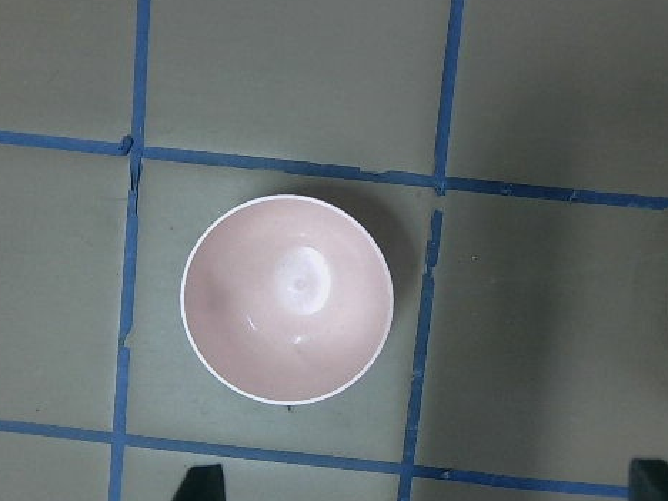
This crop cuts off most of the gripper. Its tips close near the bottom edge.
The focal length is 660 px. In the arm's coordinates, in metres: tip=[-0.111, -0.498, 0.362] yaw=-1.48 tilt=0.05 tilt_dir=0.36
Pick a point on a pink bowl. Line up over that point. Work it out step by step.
Pink bowl: pixel (286, 291)
Where the gripper would land: (396, 285)
Error right in the image ≈ -0.087 m
Error up in the image ≈ -0.003 m
Image right, in the arm's axes = (cos(yaw), sin(yaw)) = (cos(-1.48), sin(-1.48)) = (0.091, -0.996)
Image up, in the arm's axes = (-sin(yaw), cos(yaw)) = (0.996, 0.091)
Move = error right · image right + error up · image up = -0.087 · (0.091, -0.996) + (-0.003) · (0.996, 0.091) = (-0.011, 0.086) m
Goal = tip + move = (-0.111, -0.498) + (-0.011, 0.086) = (-0.122, -0.412) m
Length of the move = √((-0.011)² + 0.086²) = 0.087 m
Lined up before the move (within 0.02 m)? 0.087 ≥ 0.02, so no
